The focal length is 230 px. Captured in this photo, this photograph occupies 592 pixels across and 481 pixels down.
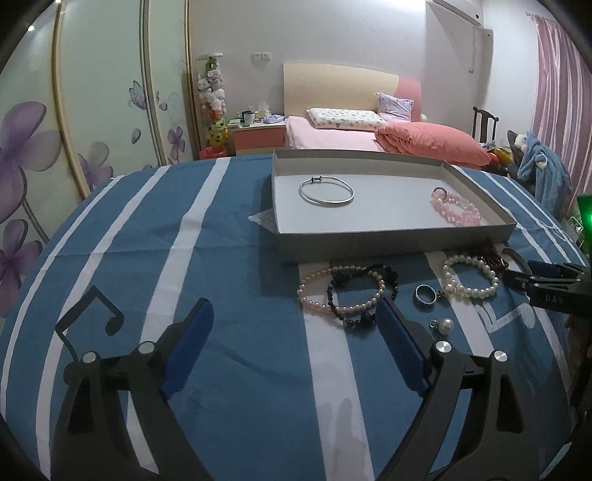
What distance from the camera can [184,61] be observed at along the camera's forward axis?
1.353 m

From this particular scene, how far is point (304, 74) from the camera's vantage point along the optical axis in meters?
1.662

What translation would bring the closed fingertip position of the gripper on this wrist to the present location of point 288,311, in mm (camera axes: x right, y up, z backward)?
(-5, -16, -30)

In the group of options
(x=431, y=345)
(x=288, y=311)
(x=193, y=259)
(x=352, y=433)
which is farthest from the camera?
(x=193, y=259)

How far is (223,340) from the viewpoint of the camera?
14.1 cm

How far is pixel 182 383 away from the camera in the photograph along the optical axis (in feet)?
0.210

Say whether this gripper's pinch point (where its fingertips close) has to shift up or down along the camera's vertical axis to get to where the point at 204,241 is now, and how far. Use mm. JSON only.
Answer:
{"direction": "up", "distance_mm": 34}

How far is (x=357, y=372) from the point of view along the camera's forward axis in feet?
0.409

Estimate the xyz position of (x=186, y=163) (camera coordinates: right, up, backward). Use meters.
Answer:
(-0.213, 0.152, -0.391)

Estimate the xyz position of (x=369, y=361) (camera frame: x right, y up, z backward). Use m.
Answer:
(0.049, -0.079, -0.129)

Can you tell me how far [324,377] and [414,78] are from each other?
8.932ft

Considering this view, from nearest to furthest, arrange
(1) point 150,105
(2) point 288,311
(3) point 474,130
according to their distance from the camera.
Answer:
(2) point 288,311 → (1) point 150,105 → (3) point 474,130

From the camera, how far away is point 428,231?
0.182 metres

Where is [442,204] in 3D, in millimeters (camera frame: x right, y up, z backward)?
(202, 51, -262)

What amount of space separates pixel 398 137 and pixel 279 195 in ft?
4.006

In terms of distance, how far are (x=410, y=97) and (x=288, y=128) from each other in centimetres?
138.8

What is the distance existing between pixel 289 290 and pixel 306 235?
4.4 centimetres

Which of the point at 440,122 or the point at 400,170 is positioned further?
the point at 440,122

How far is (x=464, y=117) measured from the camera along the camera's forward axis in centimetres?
197.4

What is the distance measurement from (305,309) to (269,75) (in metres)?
2.198

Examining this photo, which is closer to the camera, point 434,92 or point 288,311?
point 288,311

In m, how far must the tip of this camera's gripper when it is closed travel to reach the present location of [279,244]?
0.059

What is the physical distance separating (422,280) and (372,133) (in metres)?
1.761

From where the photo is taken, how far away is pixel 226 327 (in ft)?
0.489

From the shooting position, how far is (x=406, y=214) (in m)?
0.256

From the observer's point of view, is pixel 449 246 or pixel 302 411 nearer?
pixel 302 411

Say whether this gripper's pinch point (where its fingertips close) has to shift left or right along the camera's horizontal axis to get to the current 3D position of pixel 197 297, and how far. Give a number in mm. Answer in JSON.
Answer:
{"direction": "left", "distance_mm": 79}
